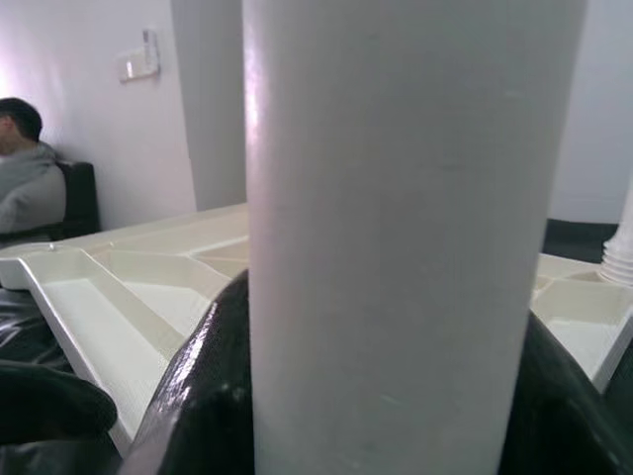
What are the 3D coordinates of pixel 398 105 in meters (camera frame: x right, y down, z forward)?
(0.011, -0.016, 0.050)

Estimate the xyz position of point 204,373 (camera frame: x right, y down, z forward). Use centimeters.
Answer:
(-1.6, 2.1, 5.8)

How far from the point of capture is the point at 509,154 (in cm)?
5.3

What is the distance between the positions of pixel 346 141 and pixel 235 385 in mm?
38

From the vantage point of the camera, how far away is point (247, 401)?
57 millimetres

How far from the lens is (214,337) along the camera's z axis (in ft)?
0.21

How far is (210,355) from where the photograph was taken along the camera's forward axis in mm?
61

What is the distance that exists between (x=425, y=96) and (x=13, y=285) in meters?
0.52

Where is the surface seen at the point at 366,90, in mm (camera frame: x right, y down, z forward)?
(7, -19, 51)

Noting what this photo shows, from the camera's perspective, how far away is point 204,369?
5.9 centimetres

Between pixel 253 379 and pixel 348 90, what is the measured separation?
0.04m

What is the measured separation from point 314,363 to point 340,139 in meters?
0.03

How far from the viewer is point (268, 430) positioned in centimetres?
5.7

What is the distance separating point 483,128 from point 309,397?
43mm

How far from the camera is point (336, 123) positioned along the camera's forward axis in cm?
5.3

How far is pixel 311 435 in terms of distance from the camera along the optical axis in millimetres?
55

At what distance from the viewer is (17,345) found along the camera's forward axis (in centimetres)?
33.0
